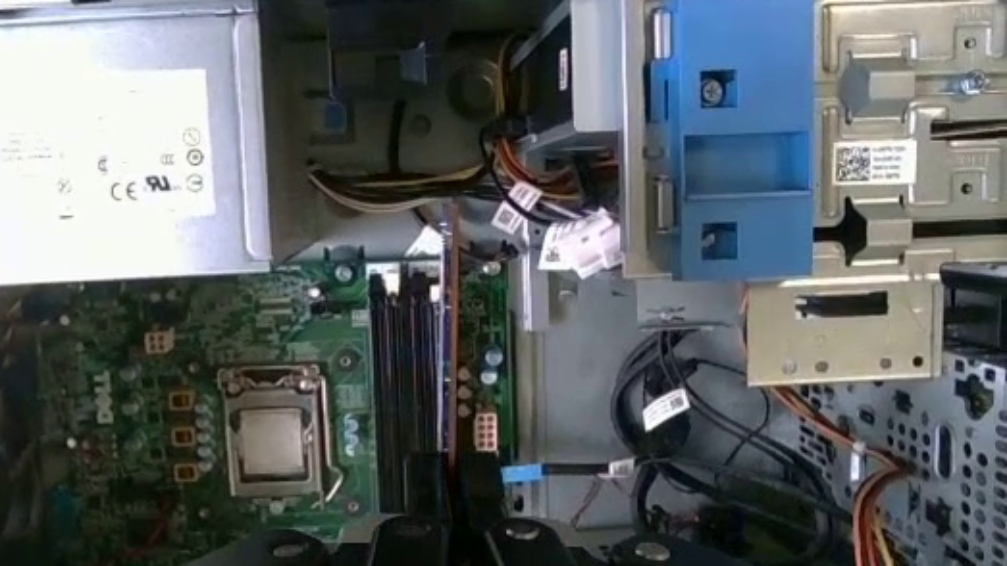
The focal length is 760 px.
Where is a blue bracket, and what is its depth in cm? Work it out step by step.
Position in the image: (730, 110)
Edges: (663, 134), (811, 134)
Span in the image = 811 − 663 = 148 px
True span ≈ 4.2 cm
Depth = focal length × true span ÷ span in the image = 760 × 4.2 ÷ 148 = 21.6 cm
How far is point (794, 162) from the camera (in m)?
0.22
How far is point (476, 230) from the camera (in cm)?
38.2
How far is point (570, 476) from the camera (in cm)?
40.0
